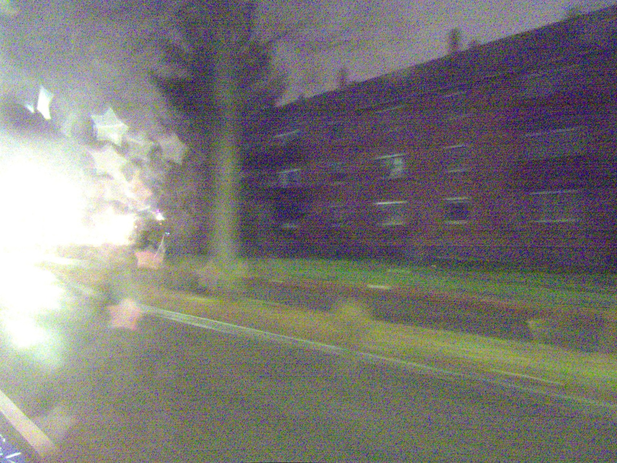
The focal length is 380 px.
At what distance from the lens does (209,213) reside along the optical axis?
2076 centimetres

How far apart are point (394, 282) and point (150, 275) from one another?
9792mm

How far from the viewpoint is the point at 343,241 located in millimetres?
25431

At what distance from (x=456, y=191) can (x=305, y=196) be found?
33.9 feet

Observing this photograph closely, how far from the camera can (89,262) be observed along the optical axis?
22761 millimetres

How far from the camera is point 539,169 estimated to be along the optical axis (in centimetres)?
1781

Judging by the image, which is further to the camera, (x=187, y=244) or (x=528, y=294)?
(x=187, y=244)

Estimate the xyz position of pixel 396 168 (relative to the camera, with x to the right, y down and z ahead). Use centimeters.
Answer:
(628, -440, 2793)

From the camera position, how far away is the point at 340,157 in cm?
2554

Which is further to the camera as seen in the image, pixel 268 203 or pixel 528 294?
pixel 268 203

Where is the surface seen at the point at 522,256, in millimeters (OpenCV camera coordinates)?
(10327, 1159, 19231)

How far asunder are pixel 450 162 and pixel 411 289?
565 inches

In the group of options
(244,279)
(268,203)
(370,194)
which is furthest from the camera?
(370,194)

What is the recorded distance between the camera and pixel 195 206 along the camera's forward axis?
18345mm

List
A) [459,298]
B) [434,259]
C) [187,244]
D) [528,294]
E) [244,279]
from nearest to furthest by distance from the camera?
[528,294]
[459,298]
[244,279]
[187,244]
[434,259]

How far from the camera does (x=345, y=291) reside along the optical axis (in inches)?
380

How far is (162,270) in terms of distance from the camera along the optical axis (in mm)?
16353

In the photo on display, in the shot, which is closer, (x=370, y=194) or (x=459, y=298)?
(x=459, y=298)

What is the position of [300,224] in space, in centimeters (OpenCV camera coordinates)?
(-56, -48, 2764)

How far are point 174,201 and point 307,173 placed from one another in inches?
379

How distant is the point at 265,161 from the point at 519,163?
12906mm

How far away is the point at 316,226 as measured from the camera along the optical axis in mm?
26826

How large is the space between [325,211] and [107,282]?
16.2 meters
